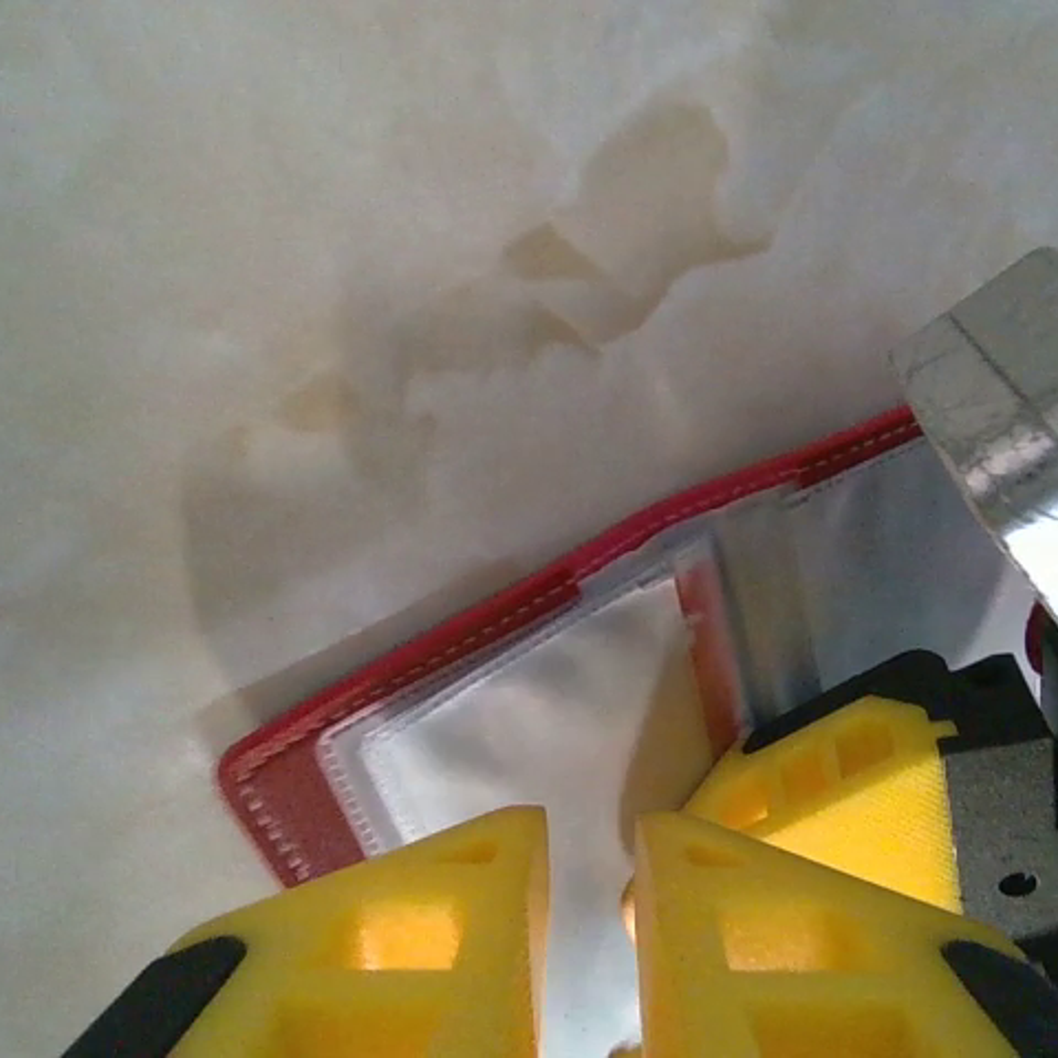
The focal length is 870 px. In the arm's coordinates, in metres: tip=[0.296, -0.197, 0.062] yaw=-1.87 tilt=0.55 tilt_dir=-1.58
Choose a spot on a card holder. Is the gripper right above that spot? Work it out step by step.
Card holder: pixel (457, 662)
Where the gripper would land: (441, 685)
Gap right in the image ≈ 0.002 m
Gap up in the image ≈ 0.003 m
Image right, in the arm's axes = (cos(yaw), sin(yaw)) = (cos(-1.87), sin(-1.87)) = (-0.295, -0.956)
Image up, in the arm's axes = (-sin(yaw), cos(yaw)) = (0.956, -0.295)
Move = gap right · image right + gap up · image up = 0.002 · (-0.295, -0.956) + 0.003 · (0.956, -0.295) = (0.002, -0.003) m
Target = tip + move = (0.296, -0.197) + (0.002, -0.003) = (0.298, -0.200) m
Length of the move = √(0.002² + (-0.003)²) = 0.004 m
Lined up (within 0.02 m)? 0.004 < 0.02, so yes
